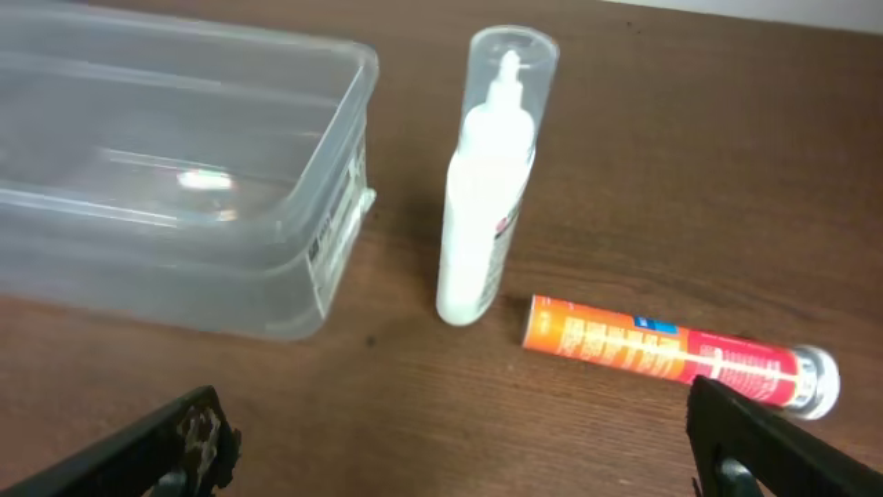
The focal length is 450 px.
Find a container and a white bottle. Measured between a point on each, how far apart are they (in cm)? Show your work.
Container: at (188, 195), depth ~ 29.6 cm
White bottle: at (513, 53), depth ~ 15.5 cm
Offset across the image ~ 19.5 cm
Depth offset = 29.6 - 15.5 = 14.1 cm
Straight-line distance = sqrt(offset across the image**2 + depth offset**2) = sqrt(19.5**2 + 14.1**2) = 24.1 cm
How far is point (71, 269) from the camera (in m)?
0.201
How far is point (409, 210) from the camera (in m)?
0.296
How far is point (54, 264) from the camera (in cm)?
19.9
